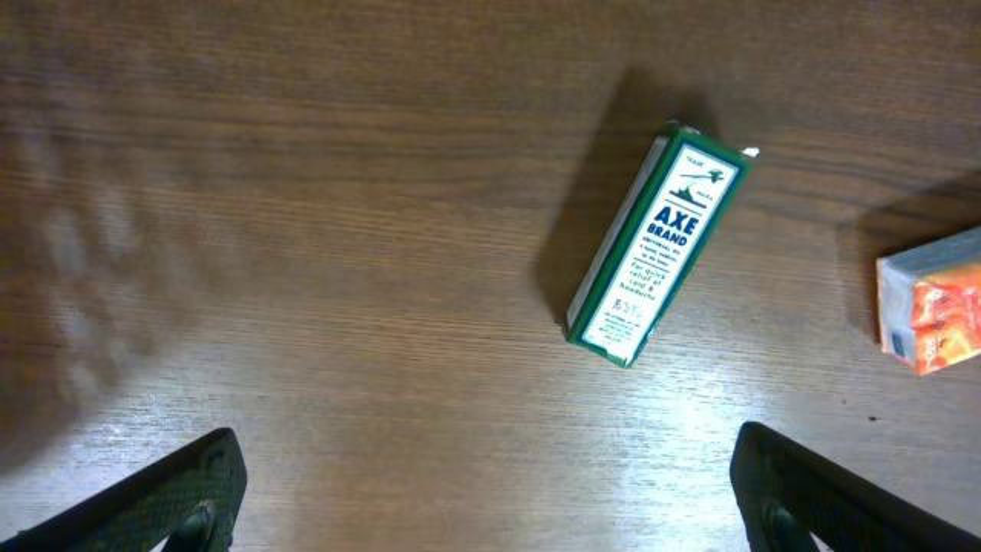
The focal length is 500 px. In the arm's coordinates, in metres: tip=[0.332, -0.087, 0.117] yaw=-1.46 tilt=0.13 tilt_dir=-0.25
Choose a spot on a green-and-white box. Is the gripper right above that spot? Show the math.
Green-and-white box: pixel (693, 170)
Where the gripper would land: (476, 259)
Gap right in the image ≈ 0.078 m
Gap up in the image ≈ 0.042 m
Image right, in the arm's axes = (cos(yaw), sin(yaw)) = (cos(-1.46), sin(-1.46)) = (0.111, -0.994)
Image up, in the arm's axes = (-sin(yaw), cos(yaw)) = (0.994, 0.111)
Move = gap right × image right + gap up × image up = 0.078 × (0.111, -0.994) + 0.042 × (0.994, 0.111) = (0.050, -0.073) m
Target = tip + move = (0.332, -0.087) + (0.050, -0.073) = (0.382, -0.160) m
Length of the move = √(0.050² + (-0.073)²) = 0.088 m
Lined up (within 0.02 m)? 0.088 ≥ 0.02, so no
